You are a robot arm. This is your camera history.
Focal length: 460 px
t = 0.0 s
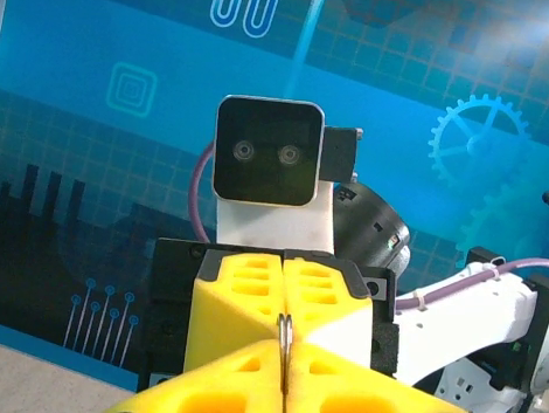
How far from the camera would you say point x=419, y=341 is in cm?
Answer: 32.8
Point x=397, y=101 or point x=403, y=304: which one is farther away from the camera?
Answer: point x=397, y=101
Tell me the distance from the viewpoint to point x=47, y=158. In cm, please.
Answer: 77.1
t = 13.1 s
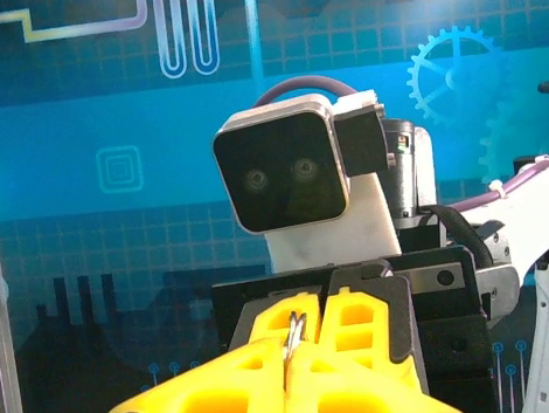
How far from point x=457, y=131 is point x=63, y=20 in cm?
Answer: 65.3
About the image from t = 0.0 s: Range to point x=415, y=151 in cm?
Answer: 71.0
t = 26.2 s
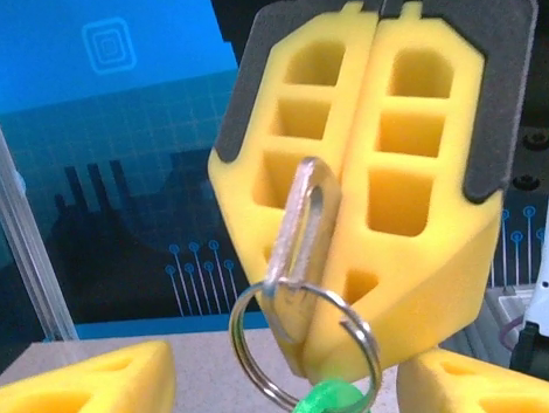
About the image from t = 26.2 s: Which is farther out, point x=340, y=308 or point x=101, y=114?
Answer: point x=101, y=114
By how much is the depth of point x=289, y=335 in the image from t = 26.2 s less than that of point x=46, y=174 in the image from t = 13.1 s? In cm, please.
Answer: 69.9
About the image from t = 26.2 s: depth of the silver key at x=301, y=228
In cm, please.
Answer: 6.3
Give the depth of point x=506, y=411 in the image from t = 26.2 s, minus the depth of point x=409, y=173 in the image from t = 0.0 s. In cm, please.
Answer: -64.7
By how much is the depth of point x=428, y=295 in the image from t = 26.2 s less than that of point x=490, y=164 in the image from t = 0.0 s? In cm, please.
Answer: 63.5
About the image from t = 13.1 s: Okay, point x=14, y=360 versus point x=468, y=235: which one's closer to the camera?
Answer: point x=468, y=235
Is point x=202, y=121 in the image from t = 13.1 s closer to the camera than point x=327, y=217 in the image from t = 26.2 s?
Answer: No
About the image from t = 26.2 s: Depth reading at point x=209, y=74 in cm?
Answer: 68.0
